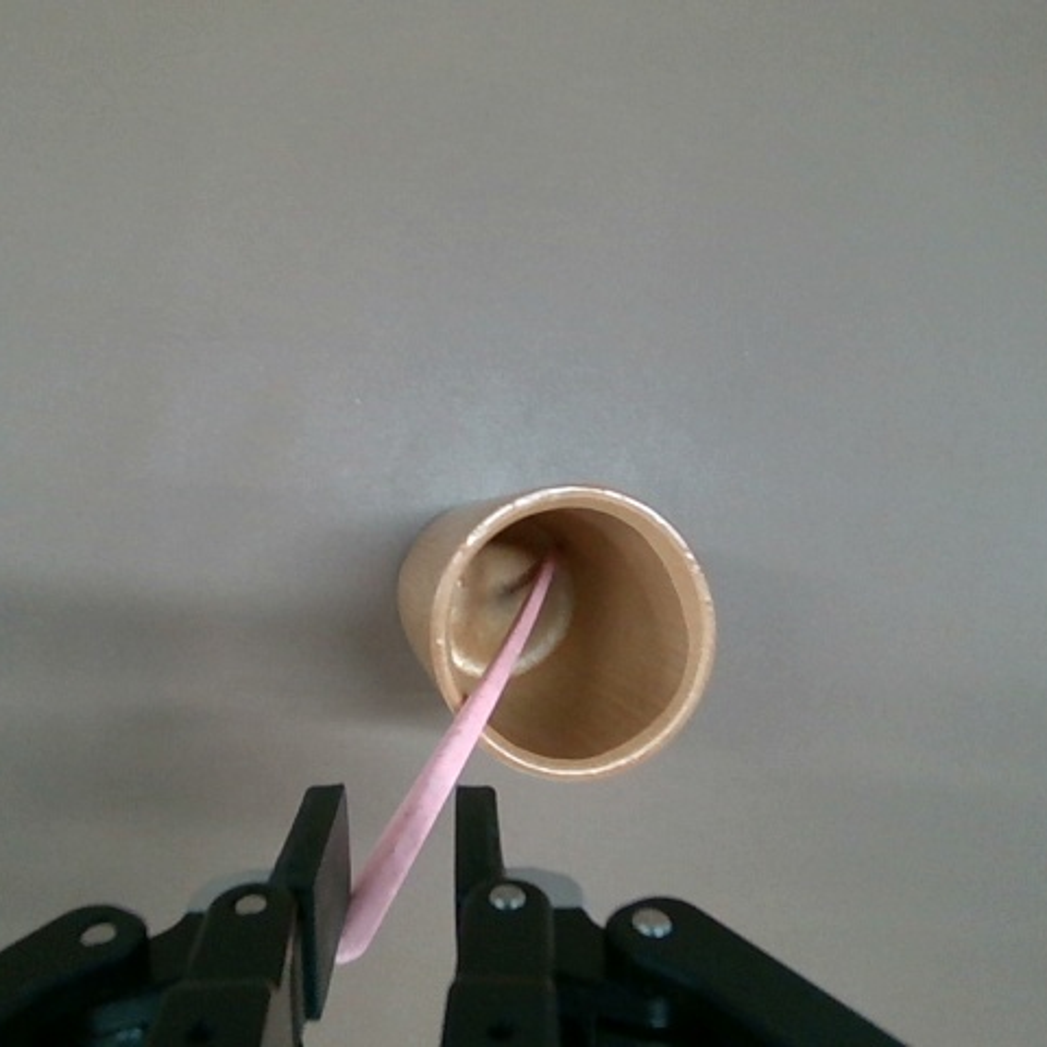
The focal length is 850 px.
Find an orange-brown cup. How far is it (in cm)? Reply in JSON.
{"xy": [609, 681], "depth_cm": 28.0}
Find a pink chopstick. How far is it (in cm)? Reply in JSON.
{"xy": [404, 834], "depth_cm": 16.0}
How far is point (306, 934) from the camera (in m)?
0.125
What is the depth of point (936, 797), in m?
0.378
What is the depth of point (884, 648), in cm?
37.4
